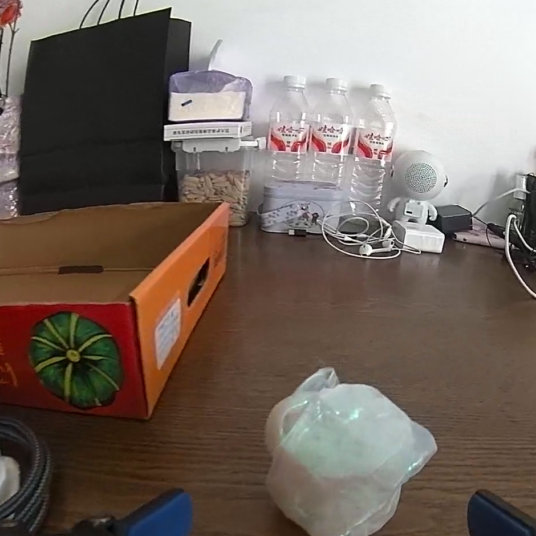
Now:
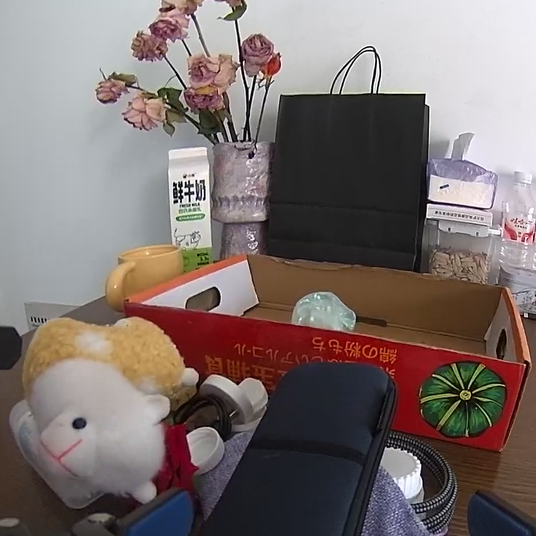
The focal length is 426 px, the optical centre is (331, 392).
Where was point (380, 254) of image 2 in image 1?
[127, 190]
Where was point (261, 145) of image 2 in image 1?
[11, 99]
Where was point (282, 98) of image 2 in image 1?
[32, 45]
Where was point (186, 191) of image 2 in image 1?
out of view
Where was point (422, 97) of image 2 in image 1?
[167, 11]
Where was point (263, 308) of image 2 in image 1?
out of view
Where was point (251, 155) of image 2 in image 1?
[0, 112]
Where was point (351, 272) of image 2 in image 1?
[60, 218]
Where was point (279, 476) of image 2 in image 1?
out of view
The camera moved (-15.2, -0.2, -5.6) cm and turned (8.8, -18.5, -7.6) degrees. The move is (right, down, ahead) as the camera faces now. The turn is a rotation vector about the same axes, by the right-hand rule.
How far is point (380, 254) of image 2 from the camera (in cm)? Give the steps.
In image 1: (127, 190)
Lens distortion: too large to triangulate
Depth by eye ≈ 64.8 cm
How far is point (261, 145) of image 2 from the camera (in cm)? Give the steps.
In image 1: (11, 99)
Lens distortion: too large to triangulate
Depth by eye ≈ 62.7 cm
